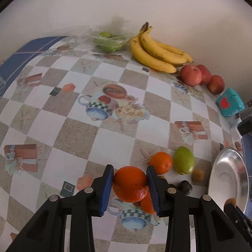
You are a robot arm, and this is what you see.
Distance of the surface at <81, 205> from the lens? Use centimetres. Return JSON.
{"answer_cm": 5.5}
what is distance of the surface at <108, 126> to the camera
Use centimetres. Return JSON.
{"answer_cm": 21.3}
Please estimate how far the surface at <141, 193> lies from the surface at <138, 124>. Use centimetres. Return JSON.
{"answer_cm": 14.3}
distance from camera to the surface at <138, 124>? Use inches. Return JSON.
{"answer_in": 8.9}
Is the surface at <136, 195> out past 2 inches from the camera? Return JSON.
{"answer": true}
